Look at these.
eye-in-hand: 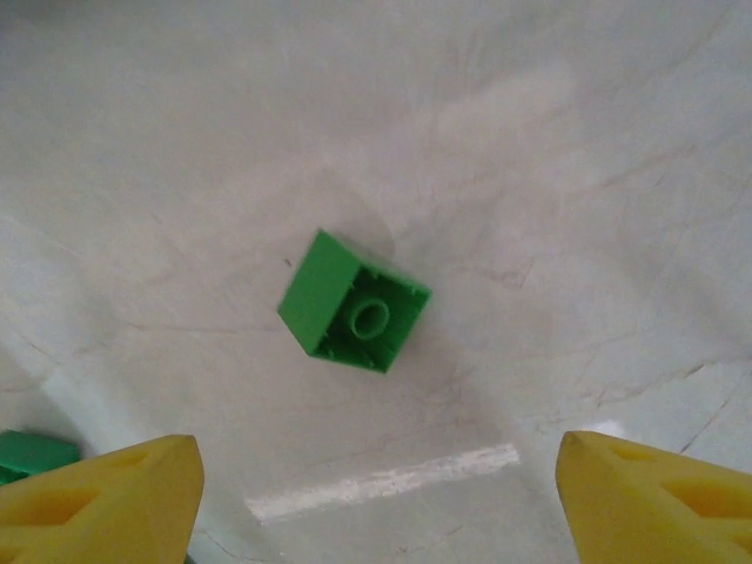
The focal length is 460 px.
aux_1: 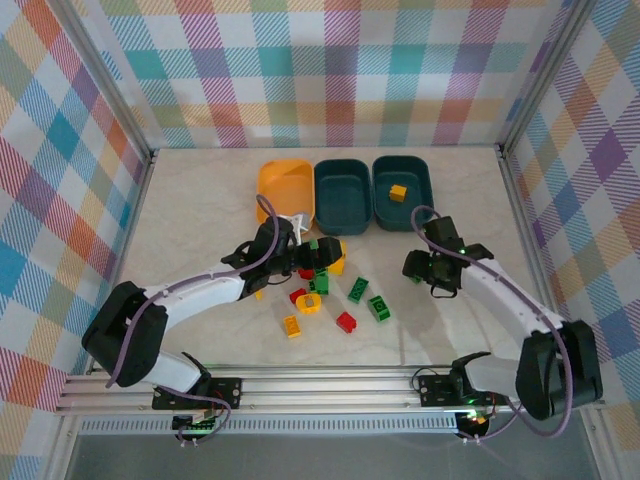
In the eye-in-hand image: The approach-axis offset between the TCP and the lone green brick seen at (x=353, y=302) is 54 mm.
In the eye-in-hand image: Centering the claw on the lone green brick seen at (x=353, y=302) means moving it 7 mm to the left and 6 mm up.
